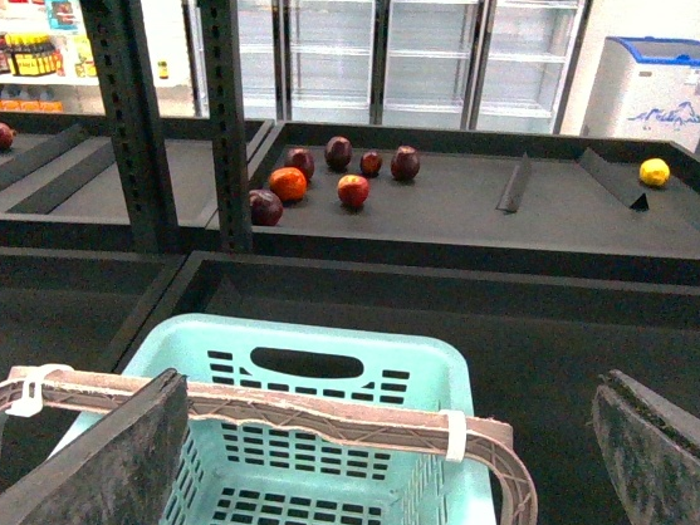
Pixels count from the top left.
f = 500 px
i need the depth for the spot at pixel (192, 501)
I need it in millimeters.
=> About 488 millimeters.
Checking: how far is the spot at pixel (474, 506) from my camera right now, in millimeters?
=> About 297 millimeters.
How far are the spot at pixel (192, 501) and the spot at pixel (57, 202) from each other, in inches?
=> About 38.3 inches.
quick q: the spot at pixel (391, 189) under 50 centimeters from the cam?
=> No.
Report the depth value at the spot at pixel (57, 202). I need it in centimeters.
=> About 119.5 centimeters.
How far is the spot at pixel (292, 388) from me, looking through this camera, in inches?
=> About 18.7 inches.
